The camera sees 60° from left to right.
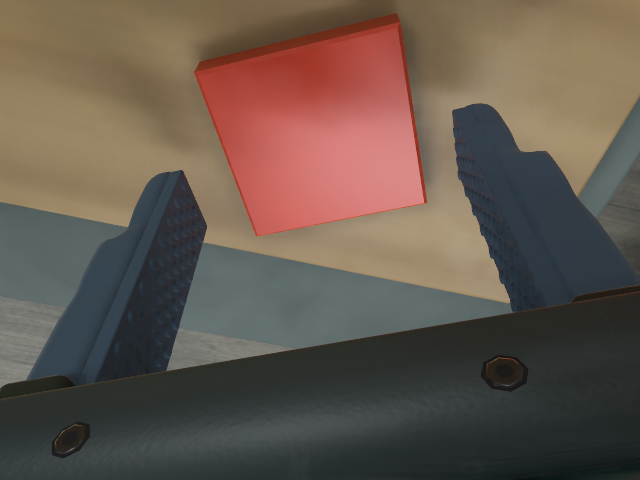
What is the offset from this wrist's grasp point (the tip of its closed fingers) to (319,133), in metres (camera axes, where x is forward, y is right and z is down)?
(0.009, 0.000, -0.012)

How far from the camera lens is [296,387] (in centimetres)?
6.4

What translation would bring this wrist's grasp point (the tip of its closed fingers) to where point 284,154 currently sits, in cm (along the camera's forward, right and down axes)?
(1.3, -1.1, -0.7)

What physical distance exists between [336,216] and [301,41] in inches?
2.16

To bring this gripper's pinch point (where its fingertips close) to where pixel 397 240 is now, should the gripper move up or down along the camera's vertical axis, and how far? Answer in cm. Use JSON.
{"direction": "down", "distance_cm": 1.9}

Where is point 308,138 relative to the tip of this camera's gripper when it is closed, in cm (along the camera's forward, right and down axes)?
(1.0, -0.4, -1.1)

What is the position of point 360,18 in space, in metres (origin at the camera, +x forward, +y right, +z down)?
(0.151, 0.011, -0.061)

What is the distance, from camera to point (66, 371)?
94 millimetres

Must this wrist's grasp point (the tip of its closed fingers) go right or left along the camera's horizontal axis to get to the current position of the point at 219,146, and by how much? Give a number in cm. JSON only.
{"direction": "left", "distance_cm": 3.2}

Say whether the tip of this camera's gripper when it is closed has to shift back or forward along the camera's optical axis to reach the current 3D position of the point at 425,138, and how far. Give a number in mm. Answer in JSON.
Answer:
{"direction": "forward", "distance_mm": 21}

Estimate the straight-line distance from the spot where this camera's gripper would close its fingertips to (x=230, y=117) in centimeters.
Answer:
3.1

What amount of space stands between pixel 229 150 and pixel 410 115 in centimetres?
5.4

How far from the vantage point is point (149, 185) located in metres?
0.15

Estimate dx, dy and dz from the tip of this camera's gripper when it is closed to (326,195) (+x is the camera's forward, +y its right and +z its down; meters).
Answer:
(0.021, 0.002, 0.005)

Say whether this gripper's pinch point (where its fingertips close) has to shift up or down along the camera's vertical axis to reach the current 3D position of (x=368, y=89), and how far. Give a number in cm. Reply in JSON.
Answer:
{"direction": "up", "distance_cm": 2.3}

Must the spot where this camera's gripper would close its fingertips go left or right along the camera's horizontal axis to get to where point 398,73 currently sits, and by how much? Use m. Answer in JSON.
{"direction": "right", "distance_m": 0.021}

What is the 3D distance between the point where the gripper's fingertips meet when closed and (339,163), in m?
0.02

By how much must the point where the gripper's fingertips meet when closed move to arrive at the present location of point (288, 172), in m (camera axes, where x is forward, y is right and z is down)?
(0.016, -0.010, -0.002)

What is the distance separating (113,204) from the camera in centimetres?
18.7

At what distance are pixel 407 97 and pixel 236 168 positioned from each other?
2.15 inches
